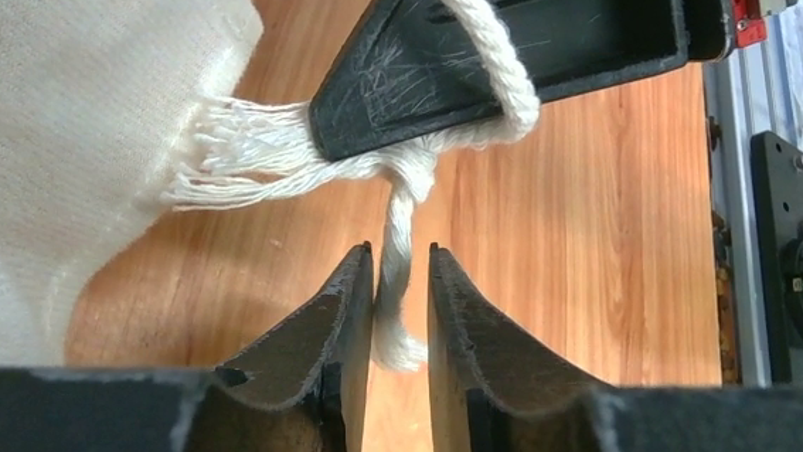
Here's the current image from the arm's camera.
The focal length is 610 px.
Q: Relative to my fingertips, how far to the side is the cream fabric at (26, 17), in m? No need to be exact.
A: 0.05 m left
